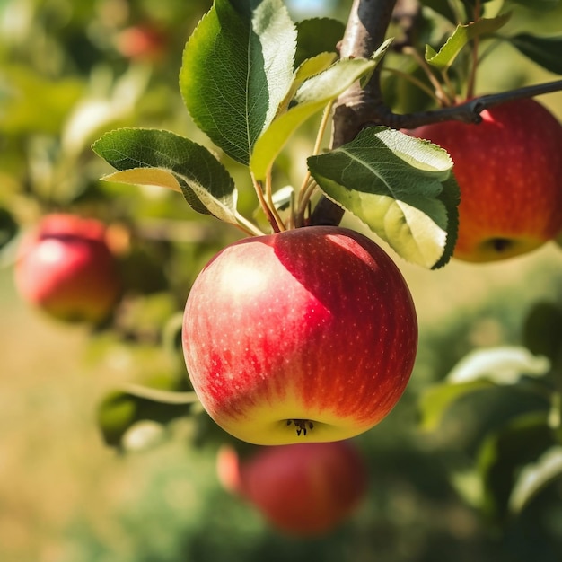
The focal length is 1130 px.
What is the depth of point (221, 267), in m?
0.38
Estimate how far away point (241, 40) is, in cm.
38.2
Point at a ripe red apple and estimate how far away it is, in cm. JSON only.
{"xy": [299, 336], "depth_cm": 36.2}
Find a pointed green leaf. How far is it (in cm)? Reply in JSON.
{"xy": [394, 191], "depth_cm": 34.7}
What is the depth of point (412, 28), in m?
0.51
